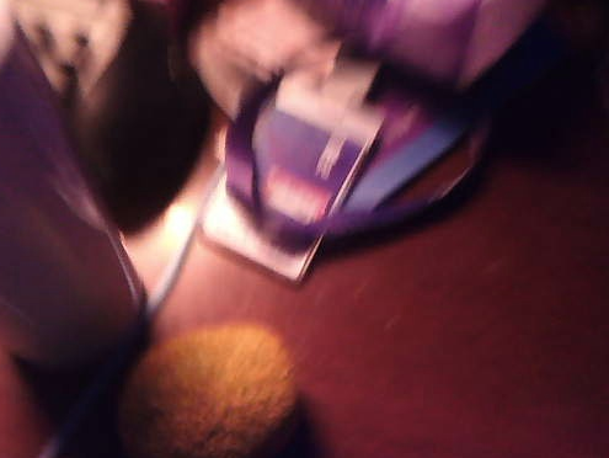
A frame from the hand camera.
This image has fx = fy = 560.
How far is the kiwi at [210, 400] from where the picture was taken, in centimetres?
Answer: 20.2 centimetres.
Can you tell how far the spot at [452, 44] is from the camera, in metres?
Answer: 0.292 metres.
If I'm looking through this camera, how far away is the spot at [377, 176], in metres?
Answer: 0.303 metres.
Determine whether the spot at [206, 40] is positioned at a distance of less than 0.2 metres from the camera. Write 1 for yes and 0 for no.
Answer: 0
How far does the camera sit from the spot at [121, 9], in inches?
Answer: 11.3 inches.
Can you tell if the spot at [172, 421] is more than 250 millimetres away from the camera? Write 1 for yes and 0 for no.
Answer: 0
